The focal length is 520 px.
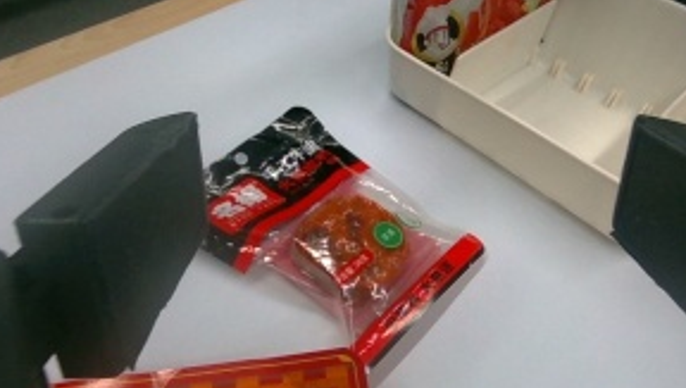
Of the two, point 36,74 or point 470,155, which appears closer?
point 470,155

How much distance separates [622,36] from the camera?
360mm

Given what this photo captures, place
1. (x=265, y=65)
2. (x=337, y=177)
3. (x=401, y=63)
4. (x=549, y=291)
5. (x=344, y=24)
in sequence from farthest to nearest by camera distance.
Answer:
(x=344, y=24) > (x=265, y=65) > (x=401, y=63) > (x=337, y=177) > (x=549, y=291)

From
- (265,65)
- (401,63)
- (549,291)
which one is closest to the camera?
(549,291)

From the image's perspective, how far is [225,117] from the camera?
1.215ft

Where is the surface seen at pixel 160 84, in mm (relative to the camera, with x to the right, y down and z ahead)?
(-135, -82, 393)

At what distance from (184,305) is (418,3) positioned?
227 millimetres

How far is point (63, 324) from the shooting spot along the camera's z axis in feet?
0.223

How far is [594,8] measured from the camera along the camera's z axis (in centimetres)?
36.6

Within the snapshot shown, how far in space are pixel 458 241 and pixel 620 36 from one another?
208 millimetres

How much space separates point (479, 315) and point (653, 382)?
9.1 centimetres

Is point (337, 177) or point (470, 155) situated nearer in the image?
point (337, 177)

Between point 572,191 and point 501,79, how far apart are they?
129 millimetres

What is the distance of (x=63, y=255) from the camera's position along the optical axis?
65mm

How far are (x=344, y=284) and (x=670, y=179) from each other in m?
0.191

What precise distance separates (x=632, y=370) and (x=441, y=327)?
99 mm

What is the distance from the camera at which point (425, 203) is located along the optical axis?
32.6 cm

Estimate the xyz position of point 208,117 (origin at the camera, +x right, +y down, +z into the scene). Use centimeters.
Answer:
(-9.4, -5.4, 37.0)

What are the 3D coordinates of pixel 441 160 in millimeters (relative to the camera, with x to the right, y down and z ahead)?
(68, -23, 350)

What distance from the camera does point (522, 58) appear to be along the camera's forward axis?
0.401 meters

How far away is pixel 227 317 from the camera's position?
0.890 feet

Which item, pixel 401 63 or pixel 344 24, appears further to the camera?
pixel 344 24

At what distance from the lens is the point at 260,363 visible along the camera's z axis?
238 mm
